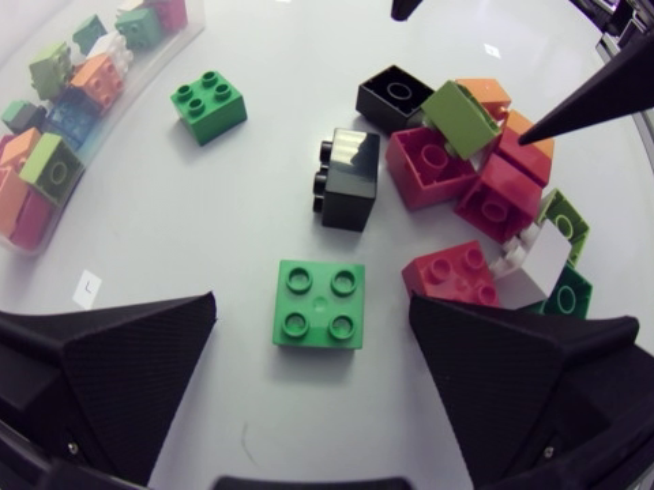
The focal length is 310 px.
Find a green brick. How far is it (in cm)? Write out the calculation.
Pixel: (319, 291)
Edges: (276, 302), (363, 307)
Apparent span = √((363 − 276)² + (307 − 302)²) = 87 px
True span ≈ 3.1 cm
Distance from the camera = focal length × true span / apparent span = 310 × 3.1 / 87 = 11.0 cm
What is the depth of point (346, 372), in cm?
11.3
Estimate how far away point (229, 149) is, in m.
0.157
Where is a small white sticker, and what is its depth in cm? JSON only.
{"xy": [89, 281], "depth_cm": 12.6}
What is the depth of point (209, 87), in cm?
15.2
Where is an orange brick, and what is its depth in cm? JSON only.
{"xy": [98, 76], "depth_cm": 13.3}
